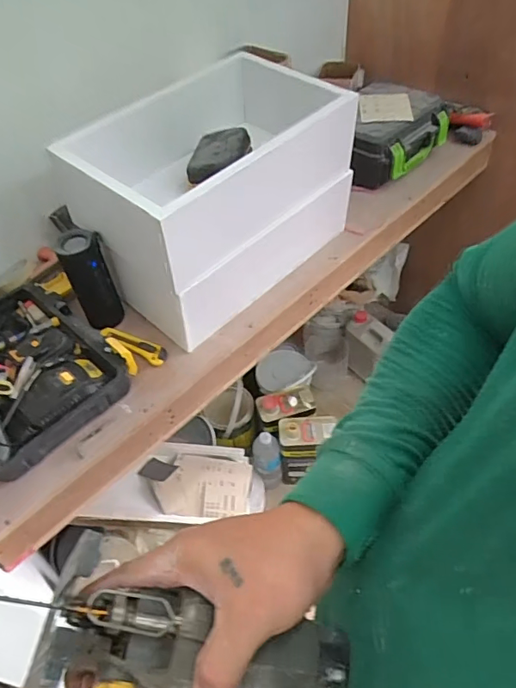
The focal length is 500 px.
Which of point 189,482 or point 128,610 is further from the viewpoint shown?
point 189,482

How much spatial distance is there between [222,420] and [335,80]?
41.52 inches

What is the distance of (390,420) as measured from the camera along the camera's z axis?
1.114 feet

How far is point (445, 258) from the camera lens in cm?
188.1

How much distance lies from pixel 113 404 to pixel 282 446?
69.7 cm

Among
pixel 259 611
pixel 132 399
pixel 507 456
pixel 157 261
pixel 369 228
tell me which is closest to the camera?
pixel 507 456

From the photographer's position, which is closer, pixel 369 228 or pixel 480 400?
pixel 480 400

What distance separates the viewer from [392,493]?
12.43 inches

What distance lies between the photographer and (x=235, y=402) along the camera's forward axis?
1.619 m

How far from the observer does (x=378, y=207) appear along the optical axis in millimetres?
1130

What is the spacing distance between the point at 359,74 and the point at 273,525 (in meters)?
1.426

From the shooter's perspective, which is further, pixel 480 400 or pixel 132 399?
pixel 132 399

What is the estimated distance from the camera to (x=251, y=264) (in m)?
0.920

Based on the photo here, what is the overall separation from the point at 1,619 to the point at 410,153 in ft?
3.883

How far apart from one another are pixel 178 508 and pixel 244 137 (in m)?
0.871

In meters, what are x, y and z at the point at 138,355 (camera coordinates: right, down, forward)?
(-0.212, 0.021, 0.885)

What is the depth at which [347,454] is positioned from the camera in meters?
0.326

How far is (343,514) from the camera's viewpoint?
306mm

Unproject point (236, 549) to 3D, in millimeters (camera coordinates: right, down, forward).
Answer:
(-13, 117, 284)

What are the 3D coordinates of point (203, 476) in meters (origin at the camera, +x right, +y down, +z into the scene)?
(-0.145, 0.349, 1.320)

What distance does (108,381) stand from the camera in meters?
0.801

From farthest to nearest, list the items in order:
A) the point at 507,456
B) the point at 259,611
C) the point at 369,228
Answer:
the point at 369,228
the point at 259,611
the point at 507,456

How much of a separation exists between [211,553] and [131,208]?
53.8cm
